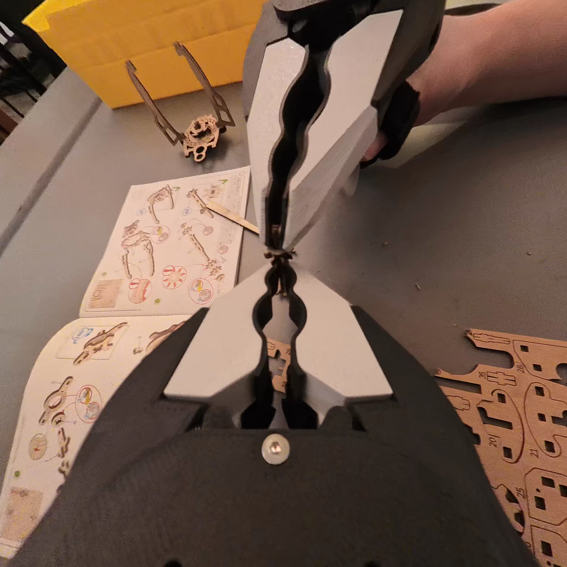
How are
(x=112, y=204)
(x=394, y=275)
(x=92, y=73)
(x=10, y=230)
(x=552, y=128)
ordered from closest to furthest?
(x=394, y=275) → (x=552, y=128) → (x=112, y=204) → (x=10, y=230) → (x=92, y=73)

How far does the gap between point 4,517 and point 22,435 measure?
0.147 ft

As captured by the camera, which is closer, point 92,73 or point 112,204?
point 112,204

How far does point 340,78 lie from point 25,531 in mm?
296

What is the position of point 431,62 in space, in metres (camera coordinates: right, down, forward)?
(0.086, -0.129, 0.138)

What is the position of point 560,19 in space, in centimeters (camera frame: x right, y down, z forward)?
(16.7, -16.0, 14.4)

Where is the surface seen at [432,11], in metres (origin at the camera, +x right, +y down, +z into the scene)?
(0.055, -0.101, 0.089)

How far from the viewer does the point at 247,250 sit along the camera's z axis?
199 millimetres

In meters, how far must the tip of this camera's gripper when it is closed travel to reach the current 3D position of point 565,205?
0.19

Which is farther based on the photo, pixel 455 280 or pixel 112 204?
pixel 112 204

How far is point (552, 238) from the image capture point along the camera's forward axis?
151 millimetres

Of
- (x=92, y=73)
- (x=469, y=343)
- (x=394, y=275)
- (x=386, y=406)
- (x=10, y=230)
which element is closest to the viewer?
(x=386, y=406)

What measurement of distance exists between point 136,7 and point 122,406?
0.39 m

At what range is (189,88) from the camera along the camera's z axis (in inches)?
12.80

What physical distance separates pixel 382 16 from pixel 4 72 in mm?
2627

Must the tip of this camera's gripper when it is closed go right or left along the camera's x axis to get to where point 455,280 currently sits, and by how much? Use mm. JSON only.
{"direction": "right", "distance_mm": 112}

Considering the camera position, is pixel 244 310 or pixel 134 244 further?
pixel 134 244

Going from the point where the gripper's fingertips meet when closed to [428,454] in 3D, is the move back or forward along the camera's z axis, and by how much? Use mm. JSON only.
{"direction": "back", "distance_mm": 100}

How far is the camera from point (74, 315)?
208 mm

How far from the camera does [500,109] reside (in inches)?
7.97

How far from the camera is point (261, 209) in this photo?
0.11 meters

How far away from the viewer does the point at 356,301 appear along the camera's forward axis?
16.2 cm

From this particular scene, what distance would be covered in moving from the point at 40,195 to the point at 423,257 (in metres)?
0.44

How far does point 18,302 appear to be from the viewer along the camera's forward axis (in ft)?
0.75

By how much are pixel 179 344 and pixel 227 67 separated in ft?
1.20

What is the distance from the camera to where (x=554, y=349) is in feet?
0.41

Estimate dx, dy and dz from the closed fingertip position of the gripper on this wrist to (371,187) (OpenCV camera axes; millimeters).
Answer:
(74, -65, 45)
